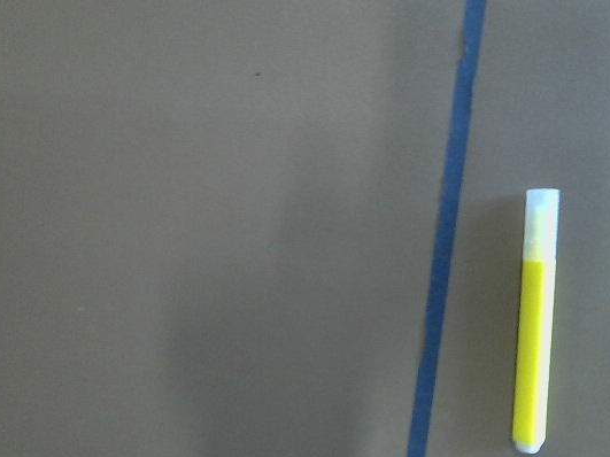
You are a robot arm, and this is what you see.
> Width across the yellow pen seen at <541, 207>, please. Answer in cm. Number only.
1.6
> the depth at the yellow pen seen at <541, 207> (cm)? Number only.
26.3
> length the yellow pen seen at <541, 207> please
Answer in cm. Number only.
13.5
